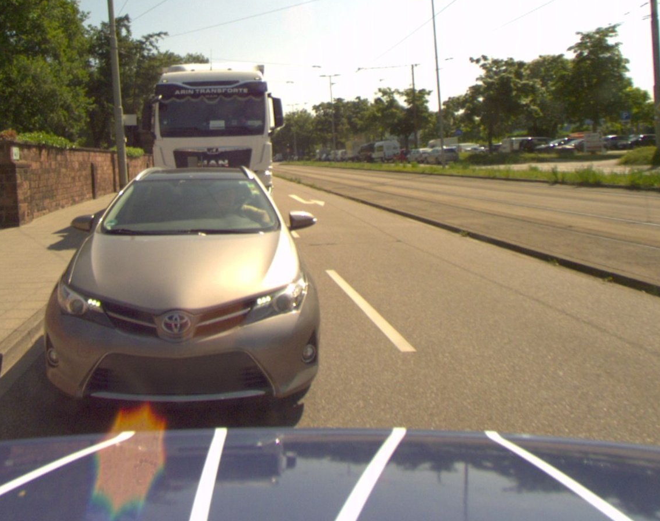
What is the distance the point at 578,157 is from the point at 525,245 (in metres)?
36.8

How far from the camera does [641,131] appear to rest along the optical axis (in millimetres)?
78024

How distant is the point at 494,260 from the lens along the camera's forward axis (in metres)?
8.78

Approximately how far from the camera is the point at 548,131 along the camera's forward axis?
274 ft

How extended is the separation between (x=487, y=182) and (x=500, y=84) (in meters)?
23.4

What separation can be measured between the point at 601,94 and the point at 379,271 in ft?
138

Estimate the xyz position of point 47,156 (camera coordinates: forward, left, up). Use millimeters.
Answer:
(13561, 8092, 2877)

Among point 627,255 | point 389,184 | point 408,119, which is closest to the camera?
point 627,255

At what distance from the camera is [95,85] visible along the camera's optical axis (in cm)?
3232

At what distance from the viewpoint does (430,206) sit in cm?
1549

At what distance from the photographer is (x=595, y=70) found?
42.1 meters

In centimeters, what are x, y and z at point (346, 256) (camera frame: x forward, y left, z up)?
(908, -16, 11)

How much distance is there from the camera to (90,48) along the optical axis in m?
37.5

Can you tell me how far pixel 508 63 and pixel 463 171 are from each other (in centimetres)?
2206

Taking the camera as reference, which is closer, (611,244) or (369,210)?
(611,244)

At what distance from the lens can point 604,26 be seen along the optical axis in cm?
4281

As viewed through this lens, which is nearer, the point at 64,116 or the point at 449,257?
the point at 449,257

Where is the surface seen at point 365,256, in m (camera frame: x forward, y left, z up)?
(8.96, -0.48, 0.10)

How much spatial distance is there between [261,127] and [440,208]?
21.5ft

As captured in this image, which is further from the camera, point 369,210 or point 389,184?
point 389,184

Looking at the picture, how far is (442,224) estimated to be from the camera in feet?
39.4

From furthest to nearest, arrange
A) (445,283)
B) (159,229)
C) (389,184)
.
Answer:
(389,184) → (445,283) → (159,229)

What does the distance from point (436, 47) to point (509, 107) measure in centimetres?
1774
